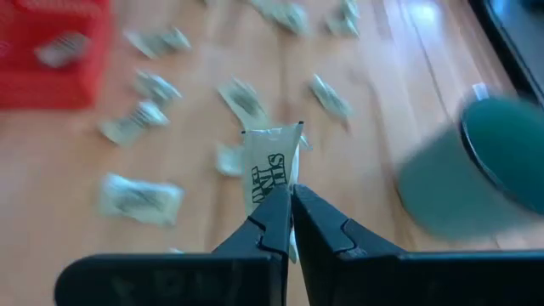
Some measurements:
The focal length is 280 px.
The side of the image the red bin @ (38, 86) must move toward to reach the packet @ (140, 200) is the right.
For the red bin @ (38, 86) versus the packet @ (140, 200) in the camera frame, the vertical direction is up.
